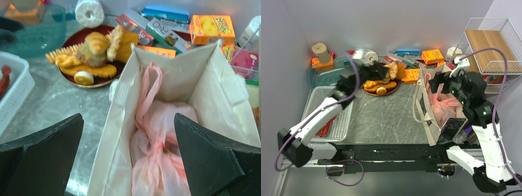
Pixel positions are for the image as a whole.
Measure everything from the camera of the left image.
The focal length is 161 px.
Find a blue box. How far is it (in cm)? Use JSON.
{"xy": [165, 12], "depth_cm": 64.3}
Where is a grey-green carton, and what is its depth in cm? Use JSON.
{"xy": [163, 33], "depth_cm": 58.5}
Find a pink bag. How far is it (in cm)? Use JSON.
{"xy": [157, 159], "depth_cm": 28.2}
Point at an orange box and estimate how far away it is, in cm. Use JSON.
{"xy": [210, 28], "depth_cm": 55.0}
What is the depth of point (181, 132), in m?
0.131
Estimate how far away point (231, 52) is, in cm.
55.5
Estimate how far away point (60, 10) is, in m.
0.723
